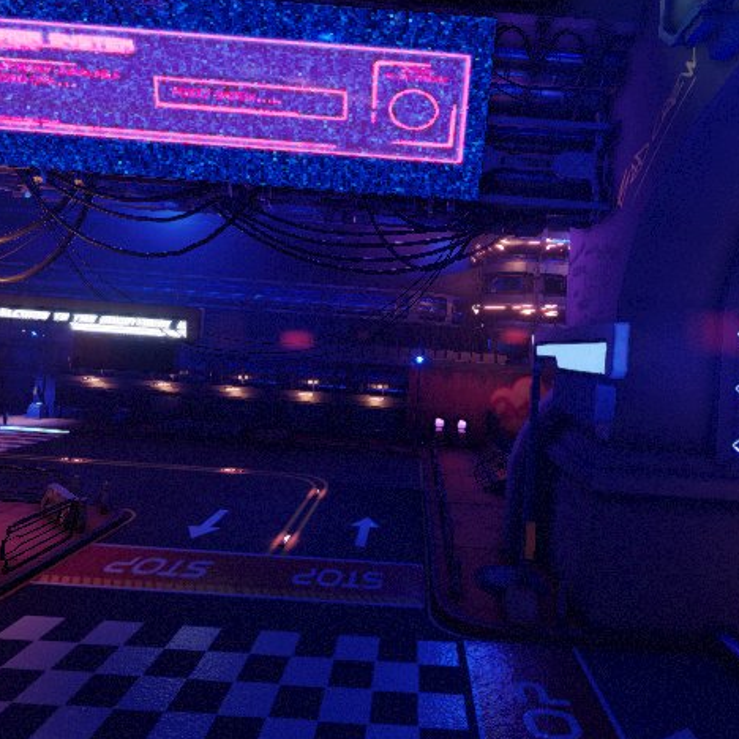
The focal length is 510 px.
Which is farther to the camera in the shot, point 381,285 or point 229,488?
point 381,285

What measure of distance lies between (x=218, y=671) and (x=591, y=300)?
13.0 meters

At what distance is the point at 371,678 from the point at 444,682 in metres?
1.50

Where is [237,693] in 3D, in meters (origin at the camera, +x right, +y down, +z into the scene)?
(-2.44, 6.15, 10.41)

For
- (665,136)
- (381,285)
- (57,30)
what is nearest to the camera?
(665,136)

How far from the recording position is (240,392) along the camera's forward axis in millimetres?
37284

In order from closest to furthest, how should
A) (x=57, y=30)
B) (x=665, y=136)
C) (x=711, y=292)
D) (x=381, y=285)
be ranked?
(x=665, y=136), (x=711, y=292), (x=57, y=30), (x=381, y=285)

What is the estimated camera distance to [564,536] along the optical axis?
47.6 ft

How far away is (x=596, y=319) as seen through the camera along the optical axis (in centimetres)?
1388

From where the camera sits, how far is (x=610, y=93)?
1313 centimetres

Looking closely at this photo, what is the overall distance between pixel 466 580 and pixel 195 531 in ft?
31.3

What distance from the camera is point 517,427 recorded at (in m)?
35.4

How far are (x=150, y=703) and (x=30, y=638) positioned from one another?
3.85 metres

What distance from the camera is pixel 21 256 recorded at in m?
41.8

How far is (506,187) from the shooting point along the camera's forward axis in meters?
13.6

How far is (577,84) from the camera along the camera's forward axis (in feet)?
42.4

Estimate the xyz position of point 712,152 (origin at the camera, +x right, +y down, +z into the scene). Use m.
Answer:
(7.12, -4.50, 9.50)

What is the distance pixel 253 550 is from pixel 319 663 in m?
6.40

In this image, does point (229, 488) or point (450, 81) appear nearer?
point (450, 81)

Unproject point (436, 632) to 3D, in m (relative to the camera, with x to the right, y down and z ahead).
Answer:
(1.70, 6.33, 12.58)

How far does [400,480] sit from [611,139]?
1873 centimetres

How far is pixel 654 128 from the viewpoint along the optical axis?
10681mm
